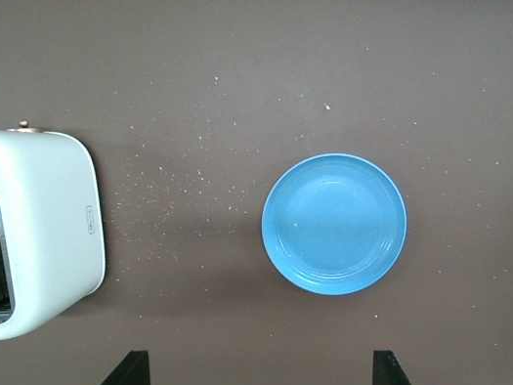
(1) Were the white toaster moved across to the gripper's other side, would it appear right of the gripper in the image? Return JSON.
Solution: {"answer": "yes"}
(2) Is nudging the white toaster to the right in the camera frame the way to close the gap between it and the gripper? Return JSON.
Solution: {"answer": "yes"}
